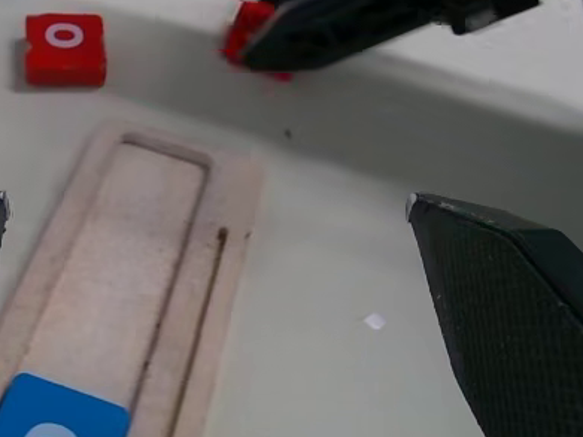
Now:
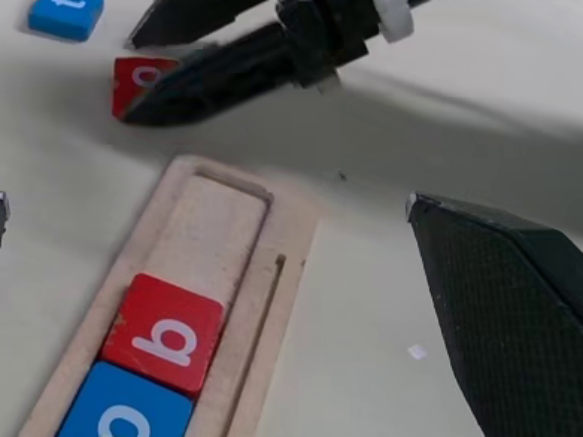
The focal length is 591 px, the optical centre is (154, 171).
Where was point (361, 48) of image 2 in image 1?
moved
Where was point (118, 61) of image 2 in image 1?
[29, 20]
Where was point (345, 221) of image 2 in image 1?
[292, 183]
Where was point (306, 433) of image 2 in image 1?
[260, 429]
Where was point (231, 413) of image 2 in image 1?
[175, 416]
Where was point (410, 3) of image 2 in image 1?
moved
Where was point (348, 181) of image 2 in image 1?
[293, 138]
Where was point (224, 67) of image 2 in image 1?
moved
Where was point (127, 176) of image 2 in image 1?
[46, 151]
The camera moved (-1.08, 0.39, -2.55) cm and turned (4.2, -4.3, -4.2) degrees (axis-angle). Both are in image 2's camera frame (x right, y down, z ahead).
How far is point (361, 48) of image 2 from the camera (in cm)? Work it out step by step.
Match in image 1: it moved, so can't triangulate
Depth ≈ 21.1 cm
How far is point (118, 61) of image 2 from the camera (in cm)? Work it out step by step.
Match in image 1: (29, 20)
Lens distortion: small
Without the rotation = (29, 20) rotated by (-4.2, 4.3, 4.2) degrees = (86, 60)
Parallax in x = 86 − 118 = -32 px
Pixels from centre = 86 − 154 = -68 px
Depth = (focal length × move right − pixels from centre × move ahead) / parallax = (591 × (-1.08) − (-68) × (-2.55)) / (-32) = (-638.28 − 173.4) / (-32) = -811.68 / (-32) = 25.4 cm
